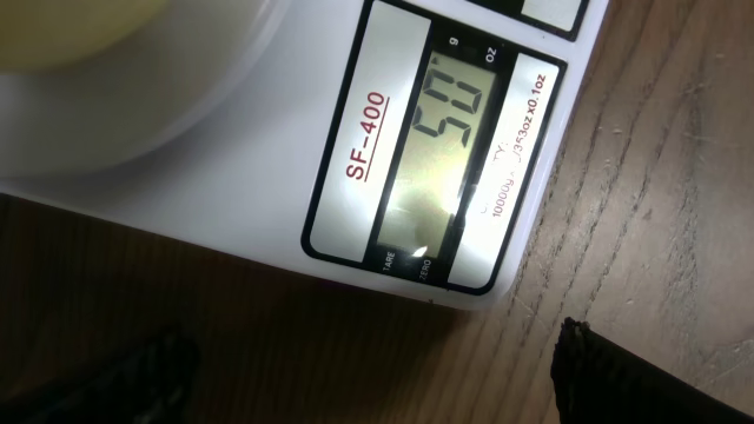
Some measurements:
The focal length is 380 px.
distance from fingertips to the display at (x=456, y=87): 2.7 in
depth to the white scale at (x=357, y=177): 3.9 in
planar fingertip move to the yellow scoop: 2.4 in to the left and 2.8 in up
the white scale up/down offset (gripper frame): 1.4 in up
the white scale offset left or right of the jaws: 0.2 in to the left
TCP approach distance the yellow scoop: 0.4 in
